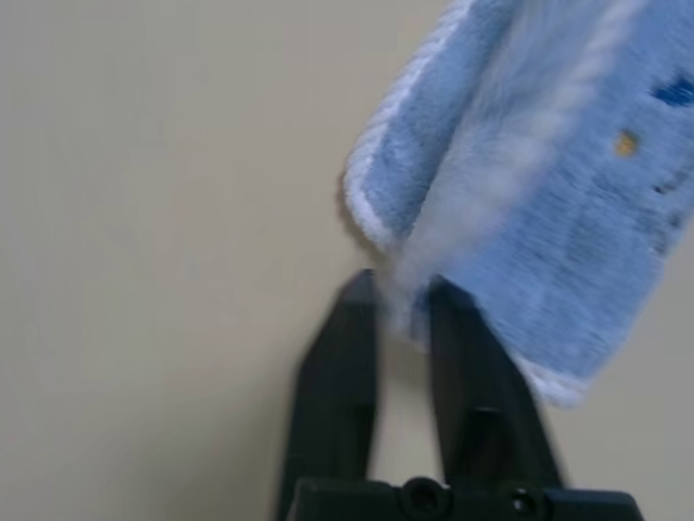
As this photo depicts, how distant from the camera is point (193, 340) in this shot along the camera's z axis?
19.4 cm

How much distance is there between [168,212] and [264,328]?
0.064 m

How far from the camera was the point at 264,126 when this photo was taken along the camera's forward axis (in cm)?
18.5

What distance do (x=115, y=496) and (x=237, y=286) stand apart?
0.108m

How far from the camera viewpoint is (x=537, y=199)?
14.5 cm

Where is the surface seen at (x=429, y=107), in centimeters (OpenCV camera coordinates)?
(2.8, -5.2, 16.1)

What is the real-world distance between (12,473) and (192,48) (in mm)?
205

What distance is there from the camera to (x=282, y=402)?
0.183 metres

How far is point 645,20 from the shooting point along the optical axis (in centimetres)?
13.8

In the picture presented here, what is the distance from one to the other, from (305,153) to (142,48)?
9.0 centimetres

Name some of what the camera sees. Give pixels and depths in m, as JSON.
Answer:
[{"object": "towel", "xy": [574, 190], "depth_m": 0.141}]

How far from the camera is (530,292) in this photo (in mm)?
144

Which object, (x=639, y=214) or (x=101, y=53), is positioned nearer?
(x=639, y=214)

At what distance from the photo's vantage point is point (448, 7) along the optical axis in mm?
161

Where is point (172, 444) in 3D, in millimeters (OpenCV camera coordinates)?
(-72, 76, 196)

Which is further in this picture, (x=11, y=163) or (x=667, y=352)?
(x=11, y=163)

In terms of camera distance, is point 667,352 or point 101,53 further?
point 101,53

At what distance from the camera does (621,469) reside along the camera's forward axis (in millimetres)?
149
